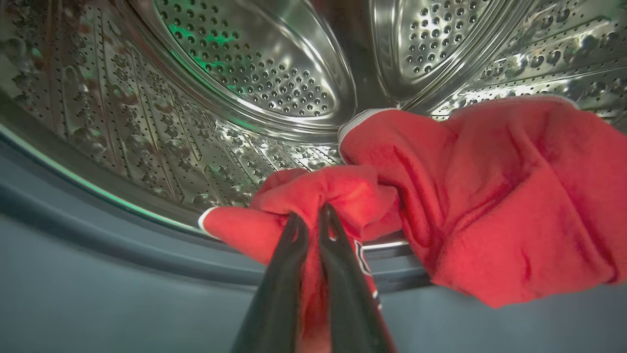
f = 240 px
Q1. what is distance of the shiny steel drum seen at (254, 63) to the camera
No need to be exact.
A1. 14 in

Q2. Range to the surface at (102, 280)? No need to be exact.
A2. 5 in

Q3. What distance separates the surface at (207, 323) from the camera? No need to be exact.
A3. 6 in

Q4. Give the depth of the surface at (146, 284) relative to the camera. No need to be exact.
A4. 6 in

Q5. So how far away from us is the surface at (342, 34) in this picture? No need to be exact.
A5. 13 in

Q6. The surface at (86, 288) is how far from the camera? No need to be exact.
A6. 5 in

